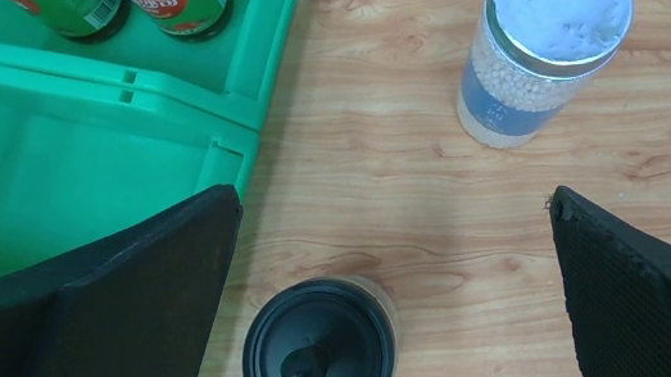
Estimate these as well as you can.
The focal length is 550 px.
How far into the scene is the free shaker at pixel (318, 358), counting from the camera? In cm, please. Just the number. 20.0
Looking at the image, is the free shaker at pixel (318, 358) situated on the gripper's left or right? left
